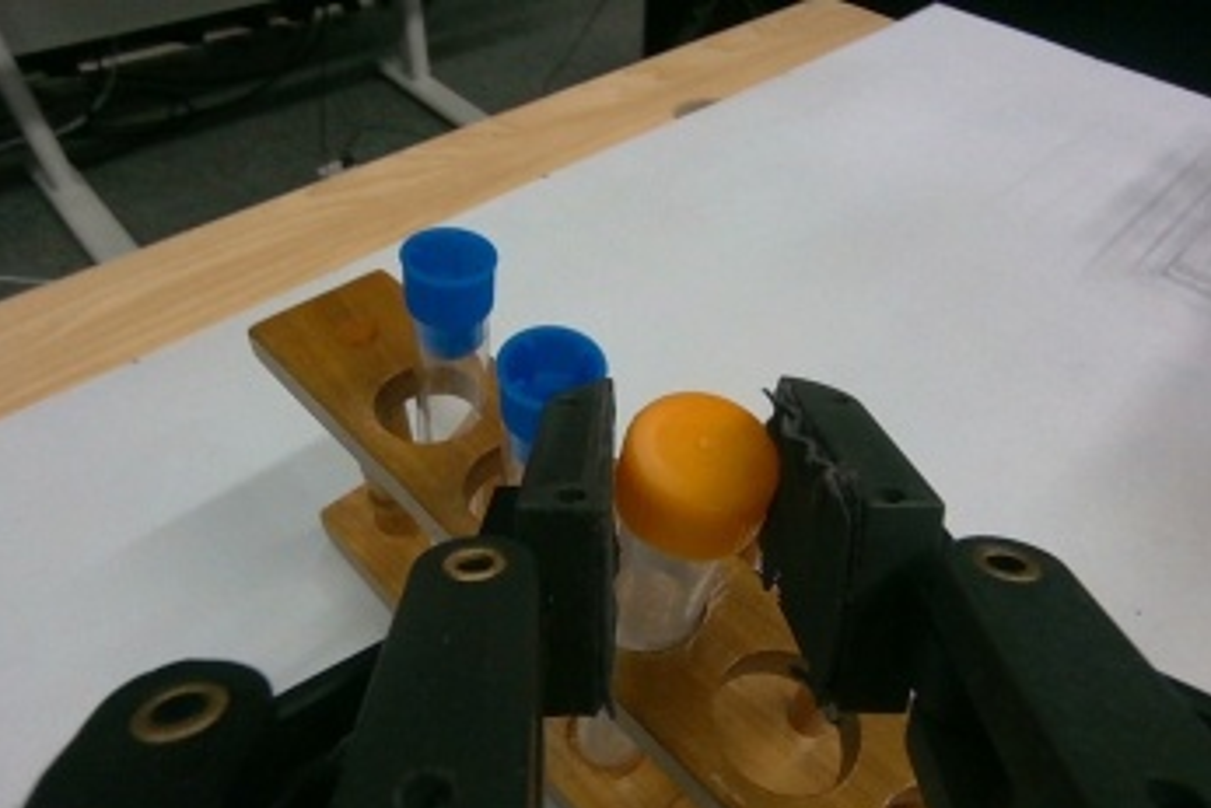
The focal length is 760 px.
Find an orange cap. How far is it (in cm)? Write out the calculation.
Position in the image: (698, 463)
Opposite edges: (696, 393), (696, 557)
Size in the image = 557 - 393 = 164 px
Actual size ≈ 2.1 cm
Distance = focal length · actual size / size in the image = 760 · 2.1 / 164 = 9.7 cm
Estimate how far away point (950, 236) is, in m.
0.365
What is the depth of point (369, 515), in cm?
22.1
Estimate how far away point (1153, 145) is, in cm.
44.4
